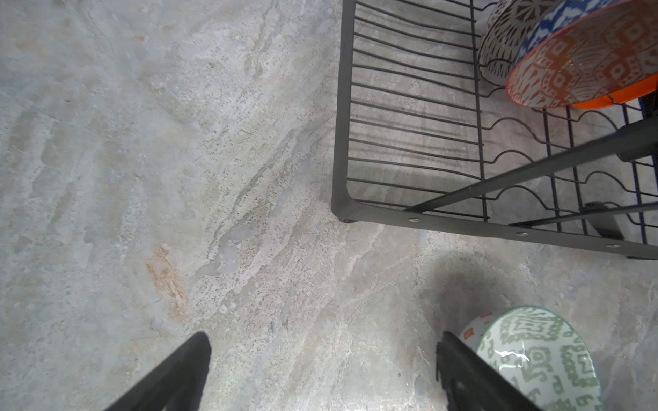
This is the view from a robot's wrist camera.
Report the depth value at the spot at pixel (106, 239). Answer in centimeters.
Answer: 17.4 cm
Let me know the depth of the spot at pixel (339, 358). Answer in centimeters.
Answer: 19.7 cm
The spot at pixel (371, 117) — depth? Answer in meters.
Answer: 0.244 m
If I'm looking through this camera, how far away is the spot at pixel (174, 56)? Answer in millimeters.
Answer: 210 mm
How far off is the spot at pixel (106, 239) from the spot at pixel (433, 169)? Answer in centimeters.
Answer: 29.6 cm
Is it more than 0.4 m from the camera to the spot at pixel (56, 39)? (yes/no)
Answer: no
